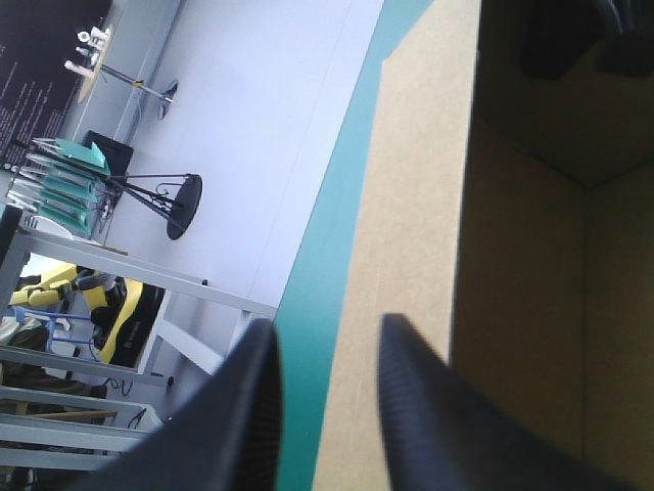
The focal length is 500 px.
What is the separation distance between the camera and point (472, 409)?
7.7 cm

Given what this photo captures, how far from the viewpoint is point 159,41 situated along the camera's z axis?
5024 mm

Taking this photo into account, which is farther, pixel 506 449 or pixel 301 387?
pixel 301 387

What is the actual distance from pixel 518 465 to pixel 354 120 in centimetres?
57.8

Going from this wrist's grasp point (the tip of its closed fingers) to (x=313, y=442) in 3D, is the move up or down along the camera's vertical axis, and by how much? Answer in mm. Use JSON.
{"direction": "down", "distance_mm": 183}

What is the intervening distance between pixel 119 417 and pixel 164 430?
3398 mm

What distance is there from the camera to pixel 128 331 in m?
3.17

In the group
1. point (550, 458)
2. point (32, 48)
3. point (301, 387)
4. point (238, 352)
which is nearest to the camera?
point (550, 458)

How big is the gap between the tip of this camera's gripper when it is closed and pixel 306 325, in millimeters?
451

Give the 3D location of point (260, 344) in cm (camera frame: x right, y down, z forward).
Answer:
(-1.2, 2.4, 10.0)

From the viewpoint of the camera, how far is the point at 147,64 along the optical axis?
4.99m

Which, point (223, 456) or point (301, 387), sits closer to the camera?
point (223, 456)

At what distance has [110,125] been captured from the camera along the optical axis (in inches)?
188.45

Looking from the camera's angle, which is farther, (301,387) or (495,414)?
(301,387)

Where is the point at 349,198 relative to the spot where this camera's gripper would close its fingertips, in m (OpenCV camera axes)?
(0.029, -0.056, 0.452)

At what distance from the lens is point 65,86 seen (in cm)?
441.4

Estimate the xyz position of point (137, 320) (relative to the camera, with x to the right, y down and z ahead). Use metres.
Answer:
(-1.162, 0.629, 3.186)

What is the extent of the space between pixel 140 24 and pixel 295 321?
200.09 inches

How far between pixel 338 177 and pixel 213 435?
0.54 meters

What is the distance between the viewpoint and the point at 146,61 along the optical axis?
4980 mm

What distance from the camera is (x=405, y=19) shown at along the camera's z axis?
0.60 metres

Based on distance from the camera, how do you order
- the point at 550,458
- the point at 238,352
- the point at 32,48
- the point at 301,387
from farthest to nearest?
the point at 32,48, the point at 301,387, the point at 238,352, the point at 550,458

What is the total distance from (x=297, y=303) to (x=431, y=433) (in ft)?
1.72

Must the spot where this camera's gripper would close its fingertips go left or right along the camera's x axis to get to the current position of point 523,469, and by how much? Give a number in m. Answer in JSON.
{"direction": "right", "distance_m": 0.022}

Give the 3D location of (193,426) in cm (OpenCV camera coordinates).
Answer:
(-1.9, 3.0, 7.4)

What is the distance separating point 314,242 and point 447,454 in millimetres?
539

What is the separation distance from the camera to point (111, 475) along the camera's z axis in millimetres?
61
